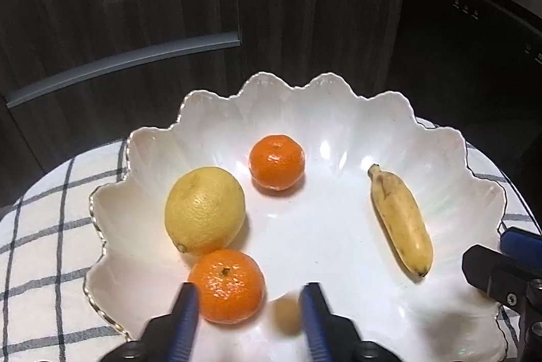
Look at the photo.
> If x were measured rightward from the left edge, which of the white black-checked cloth at (30, 312) and the image centre would have the higher x, the object or the centre?
the centre
> Sorting the image centre and the white black-checked cloth at (30, 312) by x descending, which comes first, the centre or the object?
the centre
